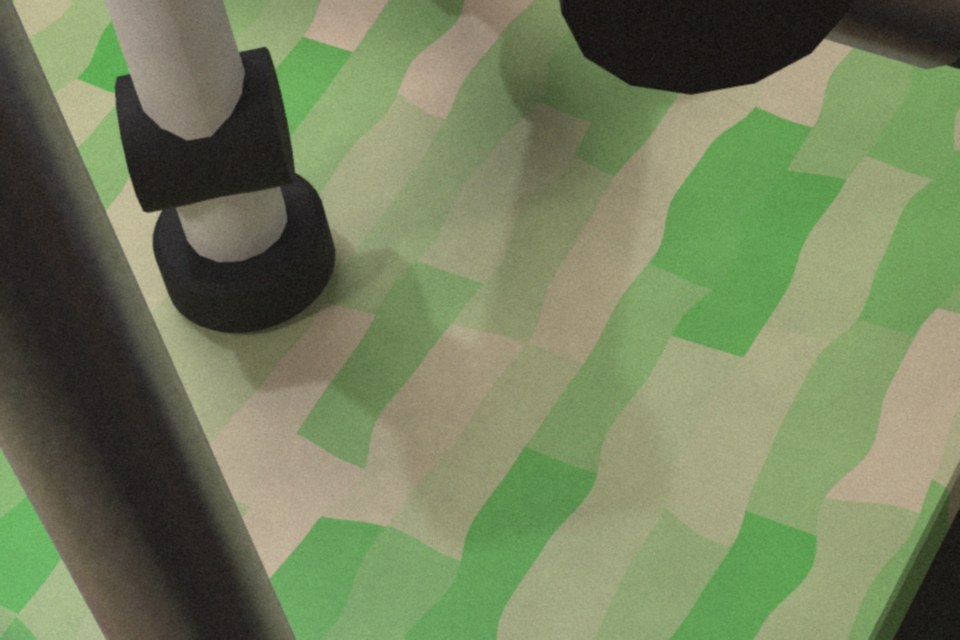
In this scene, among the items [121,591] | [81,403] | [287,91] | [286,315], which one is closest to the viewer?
[81,403]

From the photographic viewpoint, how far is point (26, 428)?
25.21 inches

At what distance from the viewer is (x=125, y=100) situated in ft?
3.753

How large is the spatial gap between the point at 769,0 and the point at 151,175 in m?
0.627

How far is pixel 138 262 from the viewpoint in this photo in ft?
4.127

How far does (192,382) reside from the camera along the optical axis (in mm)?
1205

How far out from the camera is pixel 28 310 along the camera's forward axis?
606 millimetres

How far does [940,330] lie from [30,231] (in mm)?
650

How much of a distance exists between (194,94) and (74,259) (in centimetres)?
51.9

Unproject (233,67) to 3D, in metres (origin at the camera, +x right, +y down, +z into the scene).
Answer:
(-0.107, -0.109, 1.126)

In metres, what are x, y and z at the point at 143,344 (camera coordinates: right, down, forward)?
(-0.083, 0.006, 0.644)

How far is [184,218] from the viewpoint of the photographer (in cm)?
119.2

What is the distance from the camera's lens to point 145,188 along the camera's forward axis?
3.765 ft

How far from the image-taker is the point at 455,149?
1275mm

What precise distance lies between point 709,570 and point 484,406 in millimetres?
137

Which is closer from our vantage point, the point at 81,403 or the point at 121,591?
the point at 81,403

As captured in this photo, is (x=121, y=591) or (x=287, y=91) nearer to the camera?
(x=121, y=591)

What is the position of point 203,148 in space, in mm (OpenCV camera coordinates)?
(-121, -75, 1139)

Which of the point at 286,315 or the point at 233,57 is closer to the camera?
the point at 233,57

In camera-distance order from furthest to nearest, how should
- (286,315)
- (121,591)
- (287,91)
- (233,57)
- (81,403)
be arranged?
(287,91) → (286,315) → (233,57) → (121,591) → (81,403)

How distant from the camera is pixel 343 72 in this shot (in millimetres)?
1321

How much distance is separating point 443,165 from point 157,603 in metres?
0.593

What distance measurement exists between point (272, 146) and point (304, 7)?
23.2 cm
